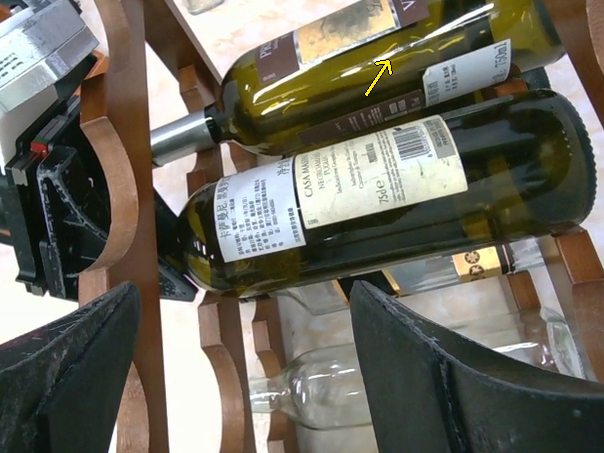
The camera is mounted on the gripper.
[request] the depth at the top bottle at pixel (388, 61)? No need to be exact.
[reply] The camera is 251 millimetres from the top bottle at pixel (388, 61).
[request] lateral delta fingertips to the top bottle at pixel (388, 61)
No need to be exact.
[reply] Looks like 83 millimetres to the right.
